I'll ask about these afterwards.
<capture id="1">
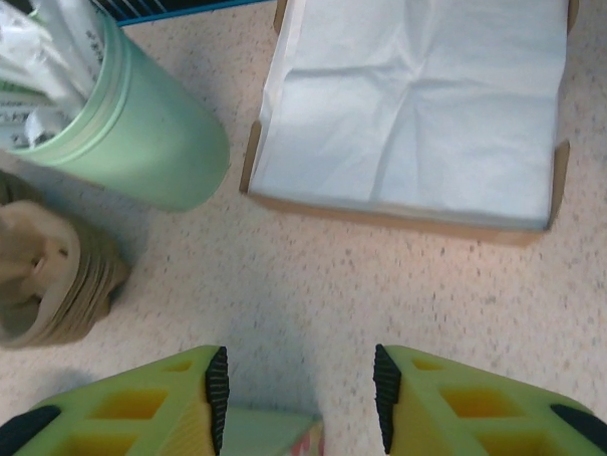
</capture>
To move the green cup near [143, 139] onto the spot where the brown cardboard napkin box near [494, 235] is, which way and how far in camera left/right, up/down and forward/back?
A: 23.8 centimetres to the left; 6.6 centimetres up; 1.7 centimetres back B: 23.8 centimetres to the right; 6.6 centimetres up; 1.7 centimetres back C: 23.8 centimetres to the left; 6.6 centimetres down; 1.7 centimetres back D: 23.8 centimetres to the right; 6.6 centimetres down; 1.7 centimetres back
D
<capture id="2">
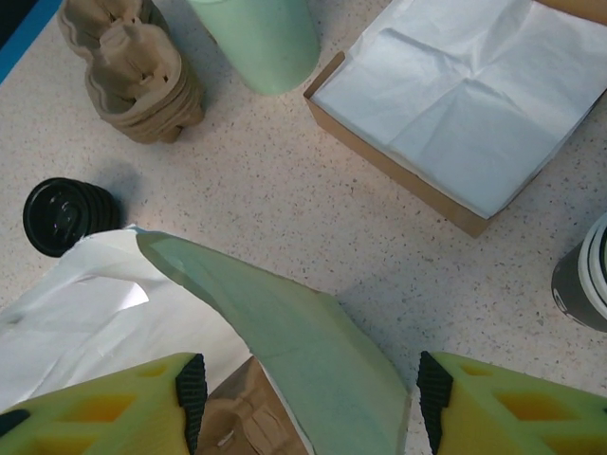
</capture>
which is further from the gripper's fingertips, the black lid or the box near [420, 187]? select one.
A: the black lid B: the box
A
